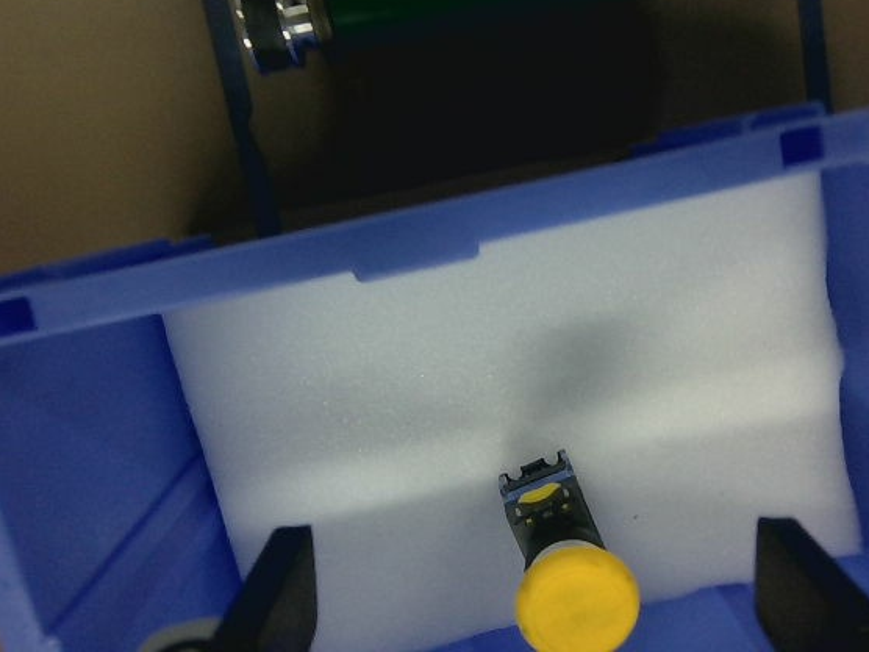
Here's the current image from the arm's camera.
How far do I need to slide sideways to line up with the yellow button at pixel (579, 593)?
0.020 meters right
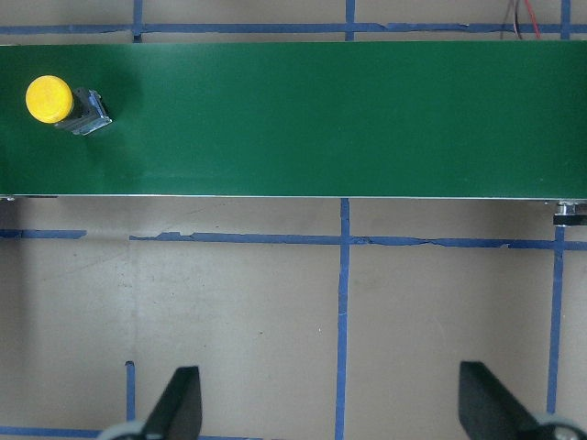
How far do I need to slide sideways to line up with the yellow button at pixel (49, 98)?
0.219 meters left
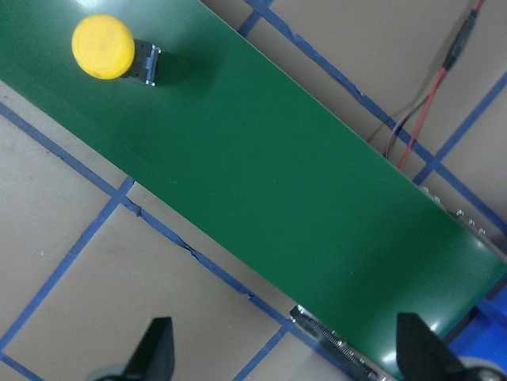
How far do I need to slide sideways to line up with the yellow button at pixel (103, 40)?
0.119 meters left
